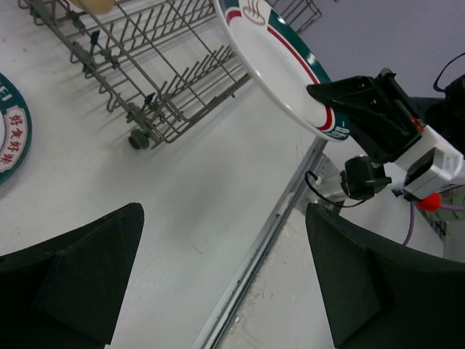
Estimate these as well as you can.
### Is the plate at pixel (275,54) left or right of the gripper, and by how much in inches? A rough figure will do. Leave out the unit. Positive means left.
-2

### How long is a straight line from the fingertips to the small wheel in inches? A rough figure will do. Leave out the unit.
13

### 23 in forward along the gripper axis — would that still leave it short of the plate at pixel (275,54)?
no

